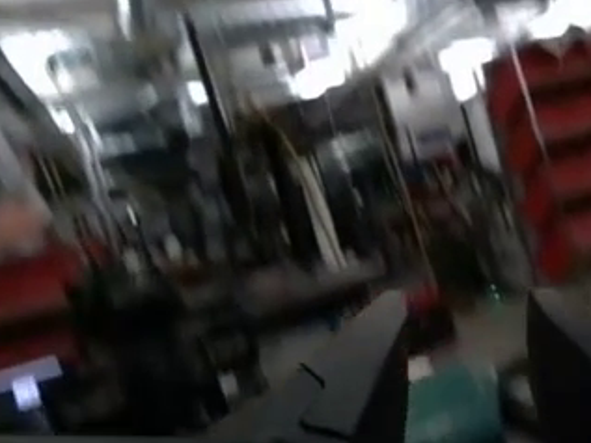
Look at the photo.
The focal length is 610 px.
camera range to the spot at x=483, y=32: 196.3 inches
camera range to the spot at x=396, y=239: 193.7 inches
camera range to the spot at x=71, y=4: 164.5 inches
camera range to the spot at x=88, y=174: 136.4 inches
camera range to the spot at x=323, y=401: 2.6 inches
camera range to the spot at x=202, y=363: 22.2 inches
